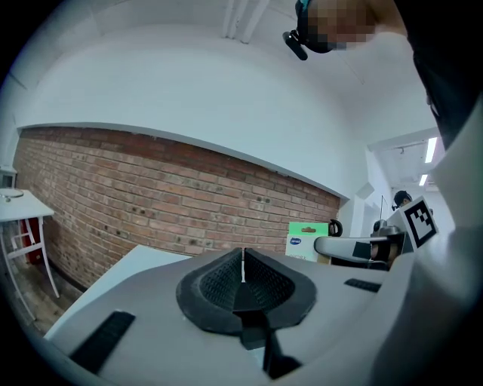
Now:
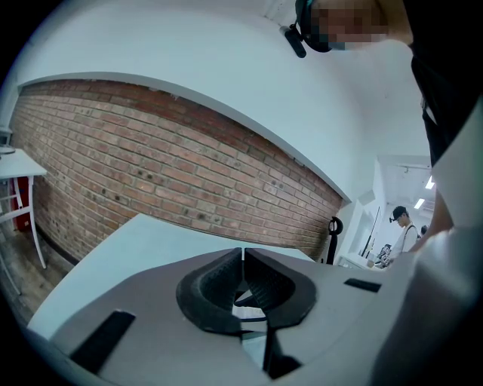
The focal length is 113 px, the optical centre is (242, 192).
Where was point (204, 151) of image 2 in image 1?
[186, 182]
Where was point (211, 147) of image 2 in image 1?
[192, 177]
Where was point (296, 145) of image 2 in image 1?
[272, 159]
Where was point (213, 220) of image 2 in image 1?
[205, 244]
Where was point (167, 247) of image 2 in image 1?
hidden
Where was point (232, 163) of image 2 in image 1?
[213, 189]
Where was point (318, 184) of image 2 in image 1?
[308, 190]
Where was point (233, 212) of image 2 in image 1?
[223, 234]
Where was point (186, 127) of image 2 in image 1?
[168, 163]
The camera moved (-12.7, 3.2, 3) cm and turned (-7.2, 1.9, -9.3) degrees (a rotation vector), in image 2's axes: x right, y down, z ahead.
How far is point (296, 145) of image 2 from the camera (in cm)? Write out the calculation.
In image 1: (272, 159)
Lens distortion: too large to triangulate
Depth ≈ 62.6 cm
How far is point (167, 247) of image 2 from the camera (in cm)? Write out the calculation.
In image 1: hidden, so can't triangulate
Depth ≈ 37.4 cm
